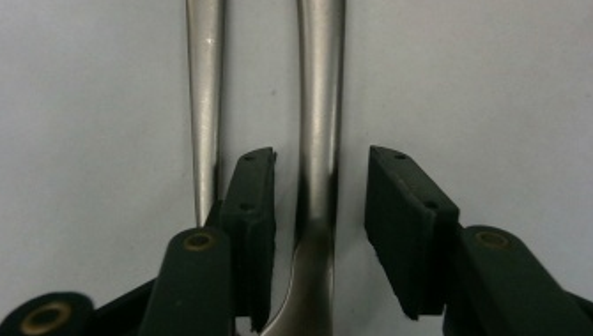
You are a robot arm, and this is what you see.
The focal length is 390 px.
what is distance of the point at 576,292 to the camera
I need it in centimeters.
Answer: 11.3 cm.
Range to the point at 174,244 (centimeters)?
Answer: 6.6 cm.
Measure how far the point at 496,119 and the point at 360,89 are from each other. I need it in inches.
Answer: 1.6 in.
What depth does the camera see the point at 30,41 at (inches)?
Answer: 4.4 in.
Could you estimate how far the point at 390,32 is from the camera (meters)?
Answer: 0.114 m.
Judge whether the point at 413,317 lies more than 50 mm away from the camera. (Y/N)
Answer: Y.
